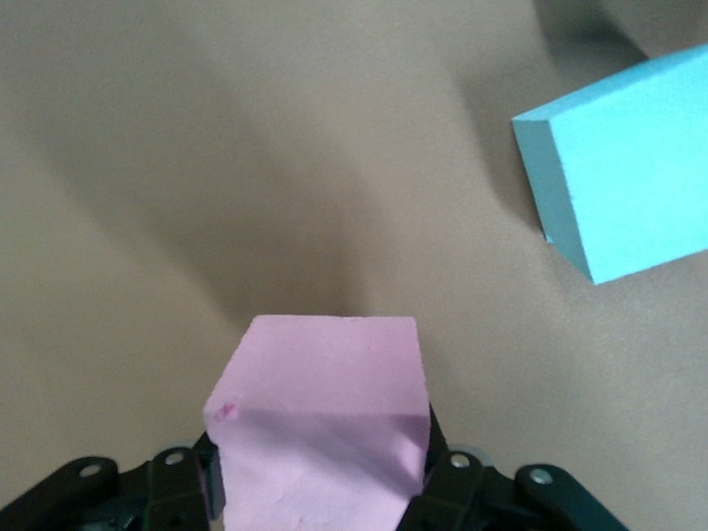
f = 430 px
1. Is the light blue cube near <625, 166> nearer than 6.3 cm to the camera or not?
No
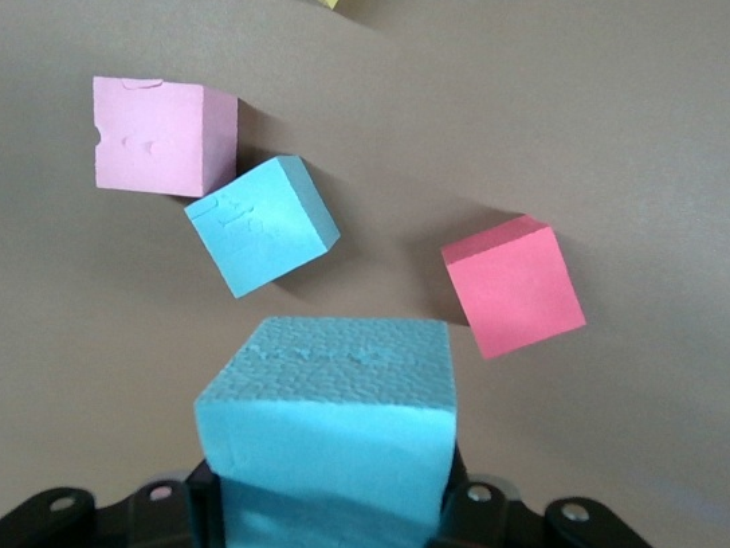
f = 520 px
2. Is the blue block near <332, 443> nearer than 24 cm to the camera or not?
Yes
